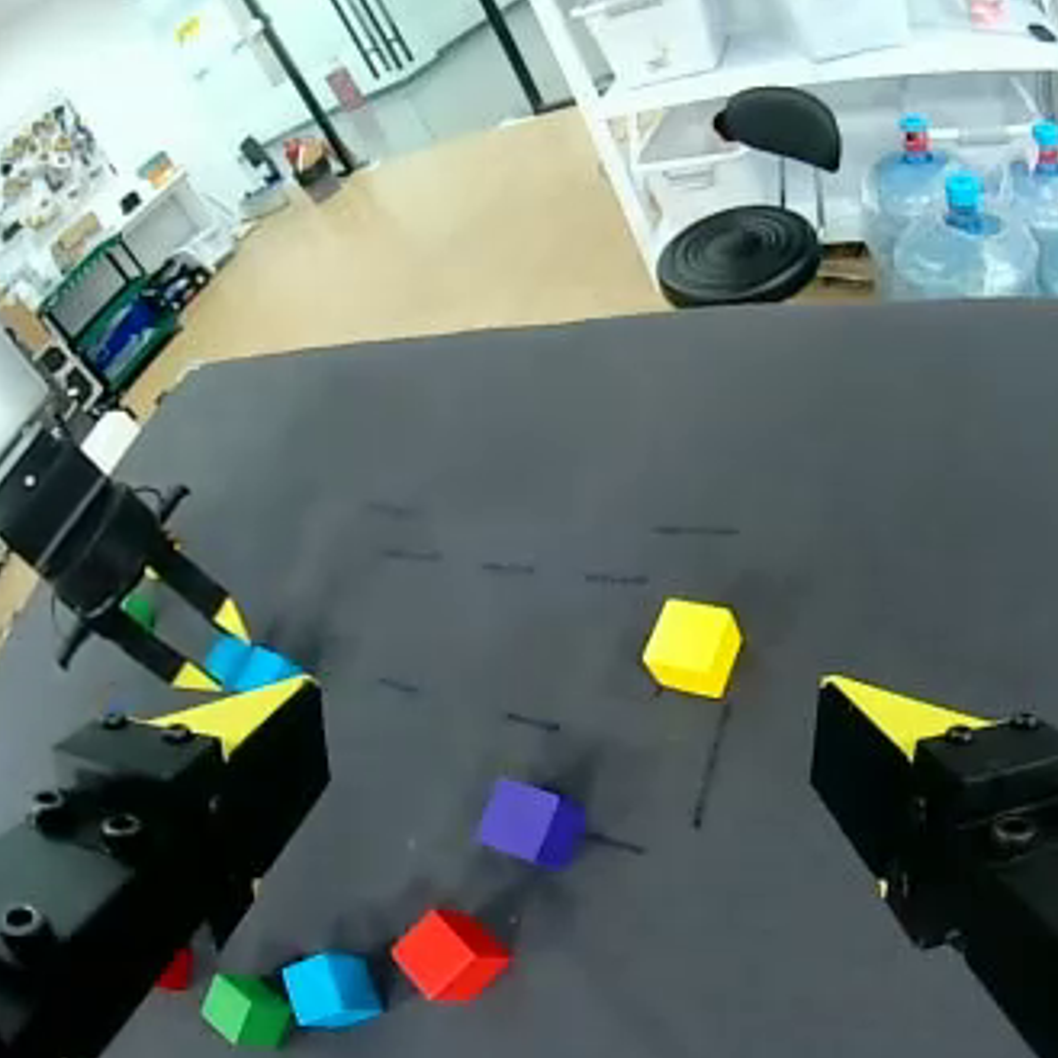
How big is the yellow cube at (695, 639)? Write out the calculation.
True span ≈ 3.9 cm
Endpoints: (677, 690), (708, 605)
Span in the image = √((708 - 677)² + (690 - 605)²) = 90 px
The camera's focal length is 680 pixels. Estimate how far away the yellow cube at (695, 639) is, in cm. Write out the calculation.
Depth = focal length × true span / span in the image = 680 × 3.9 / 90 = 29.5 cm
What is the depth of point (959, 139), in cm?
114.5
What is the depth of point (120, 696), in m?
0.436
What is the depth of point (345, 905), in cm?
26.6
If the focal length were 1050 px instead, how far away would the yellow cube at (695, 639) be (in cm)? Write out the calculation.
Depth = focal length × true span / span in the image = 1050 × 3.9 / 90 = 45.5 cm
